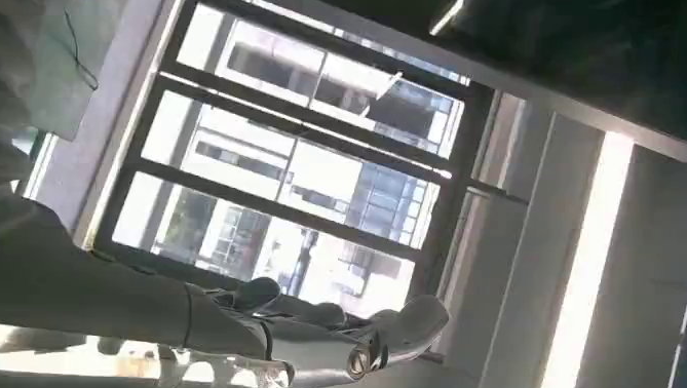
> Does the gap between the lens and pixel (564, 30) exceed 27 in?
No.
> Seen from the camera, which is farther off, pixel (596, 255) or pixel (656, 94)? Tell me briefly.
Checking pixel (596, 255) against pixel (656, 94), the farther from the camera turns out to be pixel (596, 255).
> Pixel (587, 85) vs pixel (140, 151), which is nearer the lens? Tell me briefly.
Of pixel (587, 85) and pixel (140, 151), the one in front from the camera's view is pixel (587, 85).
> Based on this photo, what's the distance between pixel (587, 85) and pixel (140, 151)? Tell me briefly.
The actual distance between pixel (587, 85) and pixel (140, 151) is close to 99.3 in.
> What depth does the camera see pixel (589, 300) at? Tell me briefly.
From where the picture was taken, pixel (589, 300) is about 62.9 in away.
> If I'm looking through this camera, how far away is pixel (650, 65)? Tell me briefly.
The camera sees pixel (650, 65) at a depth of 15.8 in.
